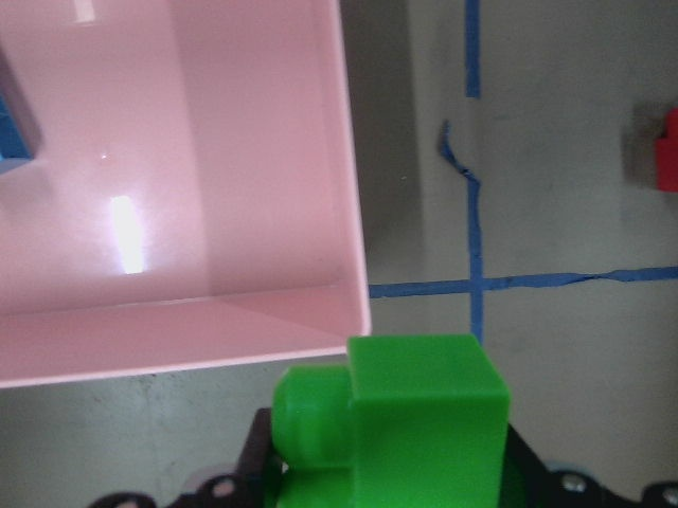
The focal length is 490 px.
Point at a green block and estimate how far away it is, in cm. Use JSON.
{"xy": [404, 425], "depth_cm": 11.7}
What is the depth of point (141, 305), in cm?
35.5
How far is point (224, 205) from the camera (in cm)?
34.5
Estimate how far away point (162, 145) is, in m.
0.335
